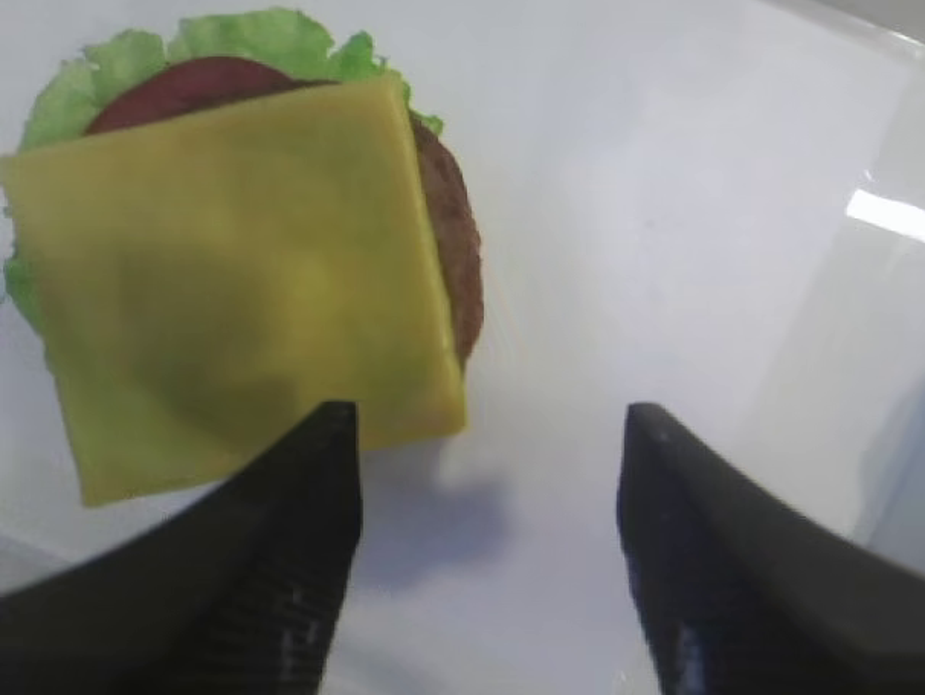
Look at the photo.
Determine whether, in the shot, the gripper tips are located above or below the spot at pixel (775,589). Above.
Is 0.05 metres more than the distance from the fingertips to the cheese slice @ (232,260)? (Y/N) N.
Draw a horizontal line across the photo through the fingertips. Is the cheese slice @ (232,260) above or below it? Above.
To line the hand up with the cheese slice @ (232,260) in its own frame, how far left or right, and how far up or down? Left 0.059 metres, then up 0.021 metres.
